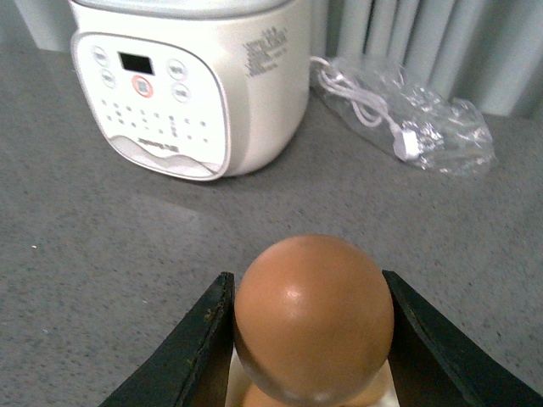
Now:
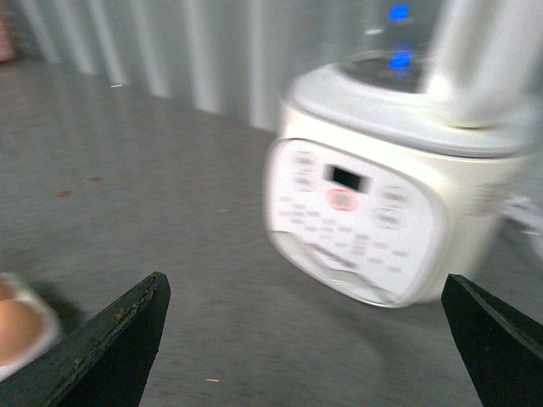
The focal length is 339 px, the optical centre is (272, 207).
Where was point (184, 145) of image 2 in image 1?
[29, 86]
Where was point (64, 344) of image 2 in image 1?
on the gripper
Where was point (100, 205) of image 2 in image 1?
out of view
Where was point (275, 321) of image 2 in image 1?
[126, 216]
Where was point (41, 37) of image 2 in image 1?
out of view
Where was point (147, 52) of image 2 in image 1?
out of view
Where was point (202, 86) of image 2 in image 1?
[38, 20]
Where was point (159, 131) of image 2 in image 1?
out of view
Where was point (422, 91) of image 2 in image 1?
out of view
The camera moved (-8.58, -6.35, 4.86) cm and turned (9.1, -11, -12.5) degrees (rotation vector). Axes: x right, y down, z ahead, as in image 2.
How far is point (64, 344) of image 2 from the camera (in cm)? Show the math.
Match in image 1: it moves with the camera, so can't triangulate
Depth by eye ~ 6.8 cm
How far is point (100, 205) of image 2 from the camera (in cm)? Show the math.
Match in image 1: out of view, so can't triangulate
Depth by eye ~ 43.2 cm
